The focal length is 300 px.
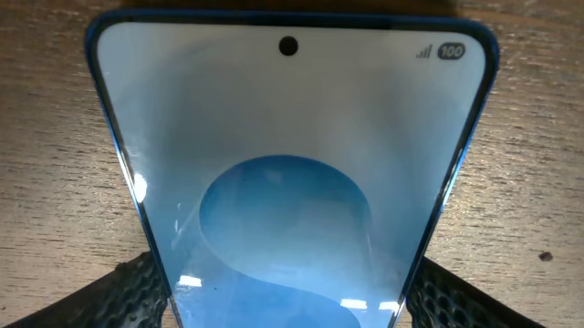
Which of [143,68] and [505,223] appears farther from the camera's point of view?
[505,223]

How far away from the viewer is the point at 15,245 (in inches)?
3.72

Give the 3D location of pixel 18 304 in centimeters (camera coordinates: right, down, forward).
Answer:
(-10.5, 5.4, 11.2)

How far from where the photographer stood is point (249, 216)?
0.239 feet

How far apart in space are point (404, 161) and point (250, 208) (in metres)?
0.037

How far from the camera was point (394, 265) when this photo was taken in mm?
81

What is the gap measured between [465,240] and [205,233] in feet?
0.251

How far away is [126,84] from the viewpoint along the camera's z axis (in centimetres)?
5.7

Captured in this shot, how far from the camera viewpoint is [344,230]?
0.074 m

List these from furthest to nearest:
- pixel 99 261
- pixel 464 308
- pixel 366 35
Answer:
pixel 99 261
pixel 464 308
pixel 366 35

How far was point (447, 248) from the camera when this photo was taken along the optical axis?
0.091 metres

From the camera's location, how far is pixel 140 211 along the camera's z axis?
0.074m

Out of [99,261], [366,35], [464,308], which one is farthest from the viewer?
[99,261]

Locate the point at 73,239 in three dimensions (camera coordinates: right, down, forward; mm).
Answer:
(-69, 24, 92)

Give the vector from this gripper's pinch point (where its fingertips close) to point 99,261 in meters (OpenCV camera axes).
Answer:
(-0.064, -0.001, 0.003)

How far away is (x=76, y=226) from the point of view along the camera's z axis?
3.52 inches

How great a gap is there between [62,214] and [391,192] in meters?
0.093

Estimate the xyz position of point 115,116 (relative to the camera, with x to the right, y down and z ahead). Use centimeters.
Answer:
(-3.6, -1.0, 6.0)

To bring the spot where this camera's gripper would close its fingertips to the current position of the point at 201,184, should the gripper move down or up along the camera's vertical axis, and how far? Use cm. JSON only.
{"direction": "up", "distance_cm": 2.9}

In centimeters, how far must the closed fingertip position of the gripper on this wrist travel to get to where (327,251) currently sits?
2.2

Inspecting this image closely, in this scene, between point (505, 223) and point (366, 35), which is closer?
point (366, 35)

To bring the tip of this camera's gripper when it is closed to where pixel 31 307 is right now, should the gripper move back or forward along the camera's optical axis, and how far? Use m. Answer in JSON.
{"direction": "forward", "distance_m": 0.018}

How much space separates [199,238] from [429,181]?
0.058 metres

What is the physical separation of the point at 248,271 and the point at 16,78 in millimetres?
72

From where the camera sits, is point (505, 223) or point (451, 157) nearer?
point (451, 157)

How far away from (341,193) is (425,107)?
26mm

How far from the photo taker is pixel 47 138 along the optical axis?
0.240ft
